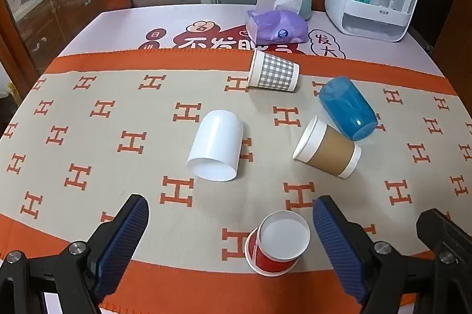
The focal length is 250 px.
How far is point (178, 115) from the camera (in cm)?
43.6
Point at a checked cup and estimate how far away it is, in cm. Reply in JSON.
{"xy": [273, 72], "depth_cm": 43.4}
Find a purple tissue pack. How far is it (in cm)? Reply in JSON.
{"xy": [276, 27], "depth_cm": 55.7}
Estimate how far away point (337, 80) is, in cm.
40.6
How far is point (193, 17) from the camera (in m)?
0.688
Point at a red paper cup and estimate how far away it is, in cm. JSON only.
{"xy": [277, 247], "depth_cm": 22.5}
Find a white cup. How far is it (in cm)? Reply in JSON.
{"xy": [216, 146], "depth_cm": 32.6}
